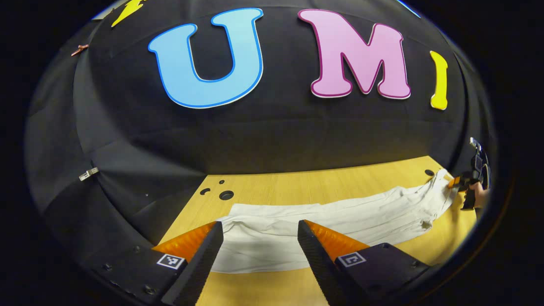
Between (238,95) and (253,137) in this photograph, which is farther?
(253,137)

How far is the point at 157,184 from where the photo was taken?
55.3 cm

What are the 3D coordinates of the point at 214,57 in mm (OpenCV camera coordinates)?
(-140, -276, 314)

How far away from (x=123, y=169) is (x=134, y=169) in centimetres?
5.6

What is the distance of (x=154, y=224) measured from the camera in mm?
524

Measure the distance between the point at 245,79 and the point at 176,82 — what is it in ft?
0.645

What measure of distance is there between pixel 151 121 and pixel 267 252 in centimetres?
57.4

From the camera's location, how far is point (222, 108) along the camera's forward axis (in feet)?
1.336

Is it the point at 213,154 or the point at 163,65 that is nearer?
the point at 163,65

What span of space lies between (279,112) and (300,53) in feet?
0.640

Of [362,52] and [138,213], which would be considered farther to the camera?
[138,213]

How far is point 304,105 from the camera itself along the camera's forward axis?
40.7 centimetres

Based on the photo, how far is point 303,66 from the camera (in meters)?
0.337

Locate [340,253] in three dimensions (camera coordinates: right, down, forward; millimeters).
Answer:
(49, 78, 81)

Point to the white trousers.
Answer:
(338, 218)

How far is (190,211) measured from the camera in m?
0.445

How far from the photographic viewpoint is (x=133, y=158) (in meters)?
0.469

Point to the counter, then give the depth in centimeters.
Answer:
(289, 188), 52.8 centimeters

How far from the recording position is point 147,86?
1.102 feet
